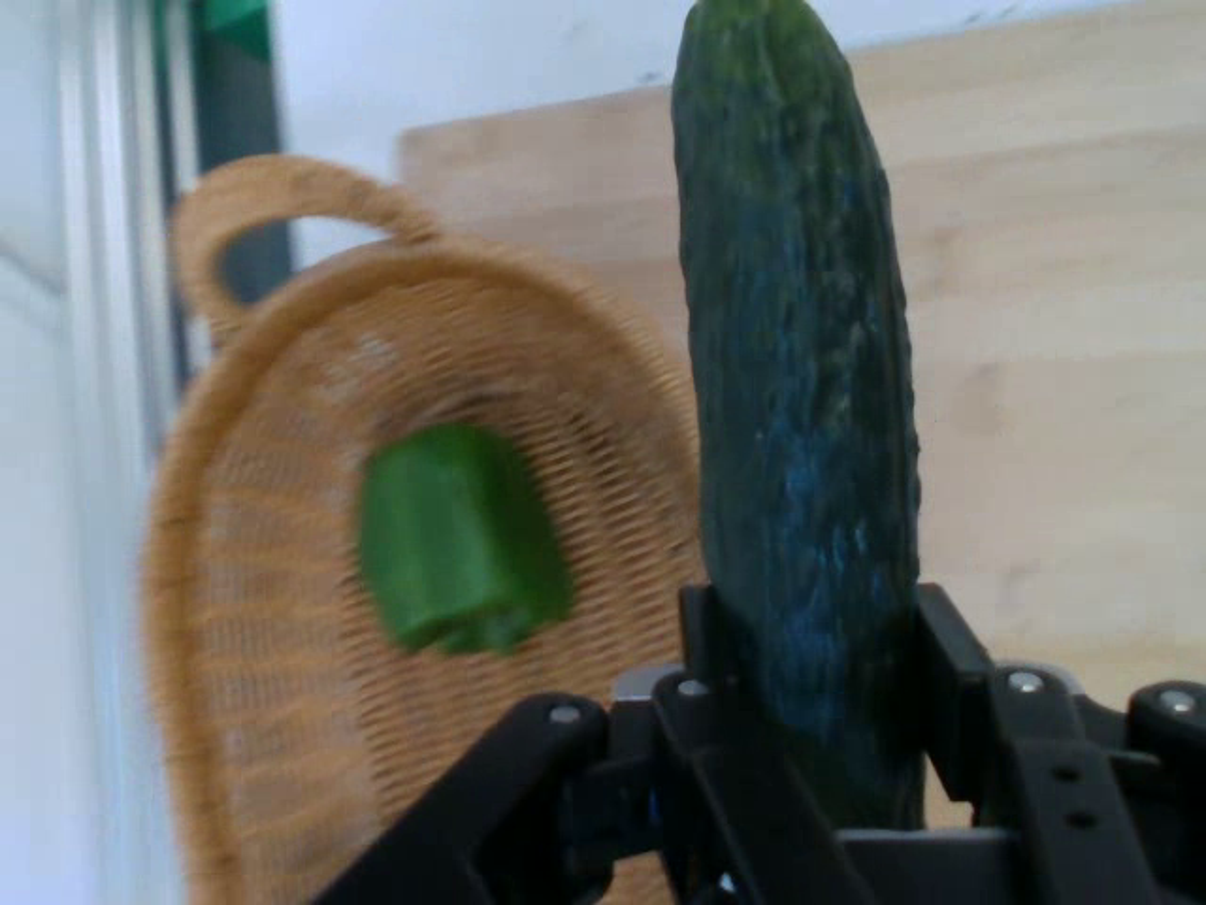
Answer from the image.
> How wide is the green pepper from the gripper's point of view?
72 mm
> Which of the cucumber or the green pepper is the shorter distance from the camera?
the cucumber
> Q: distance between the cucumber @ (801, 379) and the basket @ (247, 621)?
389 mm
